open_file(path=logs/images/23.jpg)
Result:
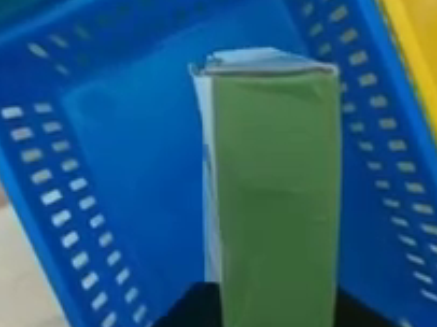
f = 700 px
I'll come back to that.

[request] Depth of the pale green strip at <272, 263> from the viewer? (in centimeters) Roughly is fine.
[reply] 8
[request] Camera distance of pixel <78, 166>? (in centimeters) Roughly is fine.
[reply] 24
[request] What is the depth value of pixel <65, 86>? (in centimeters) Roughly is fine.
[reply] 25
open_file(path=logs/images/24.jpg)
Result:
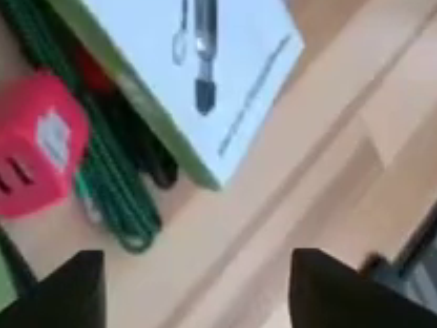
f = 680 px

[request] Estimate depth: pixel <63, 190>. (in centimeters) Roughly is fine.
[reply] 23
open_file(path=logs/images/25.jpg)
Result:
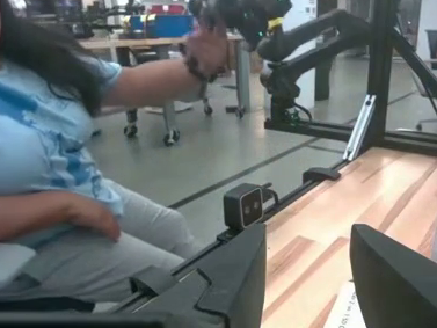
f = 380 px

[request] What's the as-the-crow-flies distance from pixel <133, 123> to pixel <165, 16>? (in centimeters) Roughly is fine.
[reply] 106
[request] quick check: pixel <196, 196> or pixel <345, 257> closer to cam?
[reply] pixel <345, 257>
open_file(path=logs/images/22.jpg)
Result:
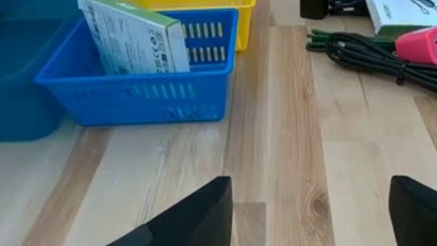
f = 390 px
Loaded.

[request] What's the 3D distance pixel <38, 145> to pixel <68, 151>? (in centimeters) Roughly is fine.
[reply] 3
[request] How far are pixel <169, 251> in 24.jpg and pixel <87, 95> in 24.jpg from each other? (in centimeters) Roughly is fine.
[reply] 9
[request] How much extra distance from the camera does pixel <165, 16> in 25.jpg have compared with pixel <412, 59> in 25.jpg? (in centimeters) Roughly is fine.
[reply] 270
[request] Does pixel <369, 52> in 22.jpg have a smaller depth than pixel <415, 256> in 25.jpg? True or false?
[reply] false
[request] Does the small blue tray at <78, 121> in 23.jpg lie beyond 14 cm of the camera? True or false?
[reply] true
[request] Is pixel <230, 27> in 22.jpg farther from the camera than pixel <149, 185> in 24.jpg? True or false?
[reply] true
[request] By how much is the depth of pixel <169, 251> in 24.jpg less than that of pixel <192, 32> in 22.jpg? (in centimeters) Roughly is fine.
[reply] 8
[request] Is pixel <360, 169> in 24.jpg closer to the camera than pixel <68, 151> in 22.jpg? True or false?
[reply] false
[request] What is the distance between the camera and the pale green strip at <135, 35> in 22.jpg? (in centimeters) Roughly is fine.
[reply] 33
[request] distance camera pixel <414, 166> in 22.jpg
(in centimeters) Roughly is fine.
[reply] 28
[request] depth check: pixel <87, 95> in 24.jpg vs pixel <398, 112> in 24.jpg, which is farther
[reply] pixel <398, 112> in 24.jpg
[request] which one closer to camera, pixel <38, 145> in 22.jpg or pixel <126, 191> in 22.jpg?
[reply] pixel <126, 191> in 22.jpg
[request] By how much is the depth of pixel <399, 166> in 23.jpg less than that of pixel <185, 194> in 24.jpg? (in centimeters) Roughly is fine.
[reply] 10
